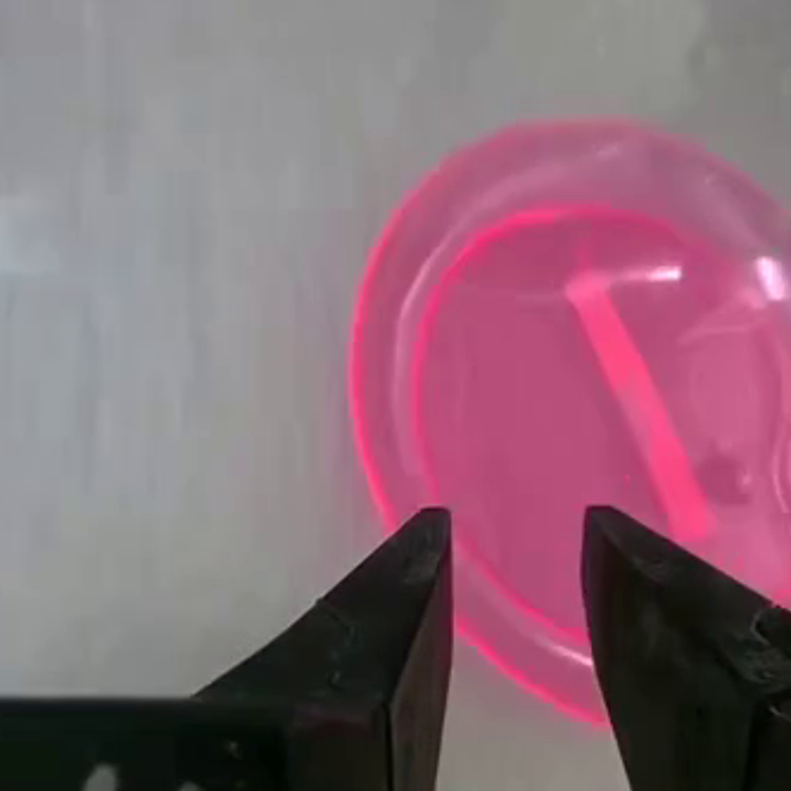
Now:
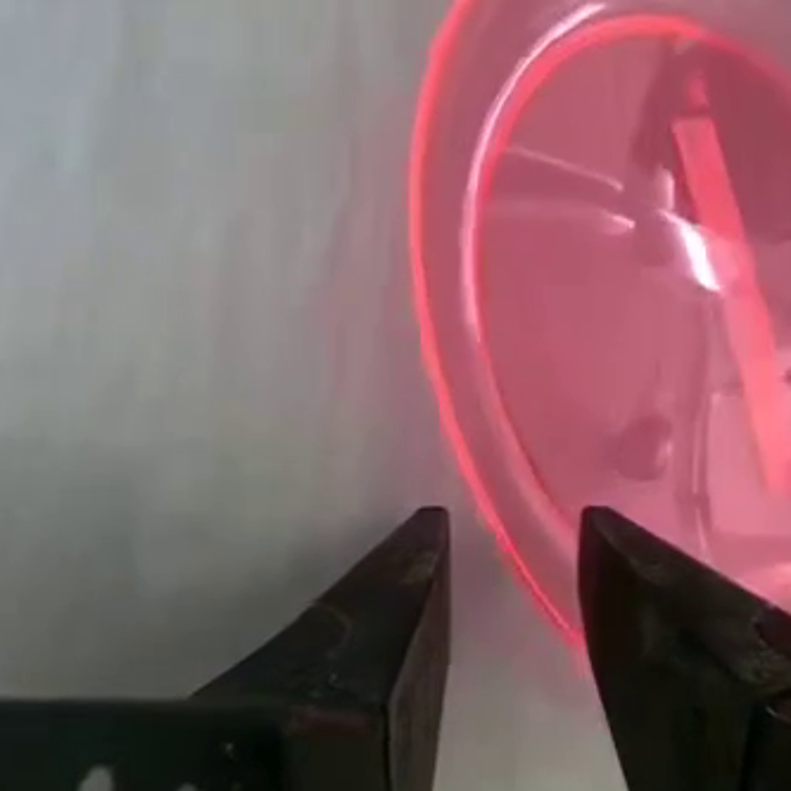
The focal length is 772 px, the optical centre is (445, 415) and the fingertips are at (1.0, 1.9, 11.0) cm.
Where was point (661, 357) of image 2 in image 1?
[577, 458]
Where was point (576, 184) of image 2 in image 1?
[488, 339]
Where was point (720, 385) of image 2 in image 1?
[630, 468]
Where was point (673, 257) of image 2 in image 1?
[586, 375]
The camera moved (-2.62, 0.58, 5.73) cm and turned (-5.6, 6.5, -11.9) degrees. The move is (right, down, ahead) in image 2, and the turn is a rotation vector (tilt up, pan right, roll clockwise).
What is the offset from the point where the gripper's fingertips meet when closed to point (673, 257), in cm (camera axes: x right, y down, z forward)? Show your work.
Same point in image 1: (586, 375)
Lens distortion: small
Without the rotation = (586, 375) rotated by (5.6, -6.5, 11.9) degrees = (511, 321)
Disparity in x = 511 - 673 = -162 px
Pixels from centre = 511 - 445 = 66 px
Depth = (focal length × move right - pixels from centre × move ahead) / disparity = (772 × (-2.62) - 66 × 5.73) / (-162) = (-2022.64 - 378.18) / (-162) = -2400.82 / (-162) = 14.8 cm
Right of the camera = (x - centre x) × depth / focal length = (673 - 445) × 14.8 / 772 = 4.4 cm
Down from the camera = (y - centre y) × depth / focal length = (257 - 415) × 14.8 / 772 = -3.0 cm
Offset = (right, down, depth) - fingertips = (4.4, -3.0, 14.8) - (1.0, 1.9, 11.0) = (3.4, -4.9, 3.8) cm
Would the fingertips close on that exact spot? no
